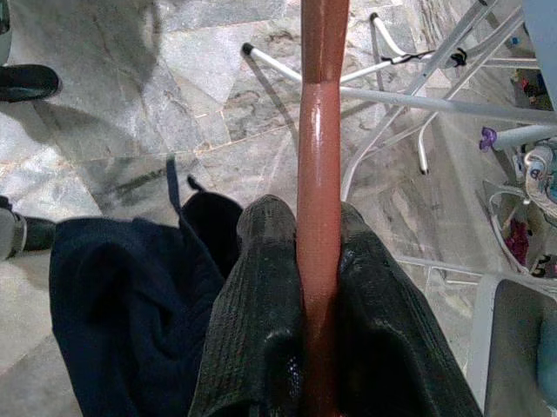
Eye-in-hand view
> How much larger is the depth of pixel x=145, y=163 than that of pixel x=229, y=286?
751 millimeters.
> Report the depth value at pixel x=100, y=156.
767 millimeters.
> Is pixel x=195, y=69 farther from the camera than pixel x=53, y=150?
Yes.
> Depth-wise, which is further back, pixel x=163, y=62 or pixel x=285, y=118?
Pixel x=285, y=118.
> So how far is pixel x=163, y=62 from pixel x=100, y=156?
274 millimeters.
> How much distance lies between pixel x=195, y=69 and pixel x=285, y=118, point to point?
272 millimeters.
